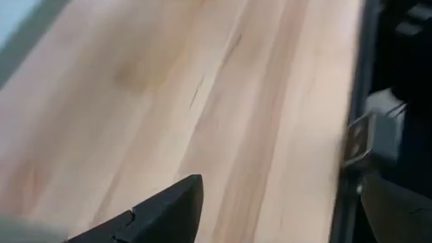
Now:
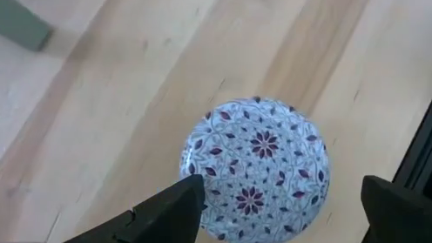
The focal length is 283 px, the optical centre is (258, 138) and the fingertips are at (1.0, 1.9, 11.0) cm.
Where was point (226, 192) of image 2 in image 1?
out of view
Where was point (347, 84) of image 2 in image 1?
[272, 215]
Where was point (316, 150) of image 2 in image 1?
out of view
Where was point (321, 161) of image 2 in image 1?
out of view
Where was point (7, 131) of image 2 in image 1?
out of view
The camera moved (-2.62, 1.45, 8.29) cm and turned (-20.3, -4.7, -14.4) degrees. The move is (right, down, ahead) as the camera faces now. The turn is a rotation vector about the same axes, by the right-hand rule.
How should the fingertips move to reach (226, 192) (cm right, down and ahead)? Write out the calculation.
Match in image 1: out of view, so can't triangulate
Depth by eye: about 11.2 cm
Right of the camera = (x - centre x) * depth / focal length = (226 - 258) * 11.2 / 283 = -1.3 cm
Down from the camera = (y - centre y) * depth / focal length = (192 - 138) * 11.2 / 283 = 2.1 cm
Offset = (right, down, depth) - fingertips = (-1.3, 2.1, 11.2) - (1.0, 1.9, 11.0) = (-2.3, 0.2, 0.2) cm
Between the fingers? maybe
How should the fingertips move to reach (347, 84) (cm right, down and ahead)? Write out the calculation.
Match in image 1: (272, 215)
Lens distortion: small
Without the rotation = (272, 215) rotated by (20.3, 4.7, 14.4) degrees = (288, 118)
Disparity in x = 288 - 347 = -59 px
Pixels from centre = 288 - 258 = 30 px
Depth = (focal length * move right - pixels from centre * move ahead) / disparity = (283 * (-2.62) - 30 * 8.29) / (-59) = (-741.46 - 248.7) / (-59) = -990.16 / (-59) = 16.8 cm
Right of the camera = (x - centre x) * depth / focal length = (347 - 258) * 16.8 / 283 = 5.3 cm
Down from the camera = (y - centre y) * depth / focal length = (84 - 138) * 16.8 / 283 = -3.2 cm
Offset = (right, down, depth) - fingertips = (5.3, -3.2, 16.8) - (1.0, 1.9, 11.0) = (4.3, -5.1, 5.8) cm
Between the fingers? no
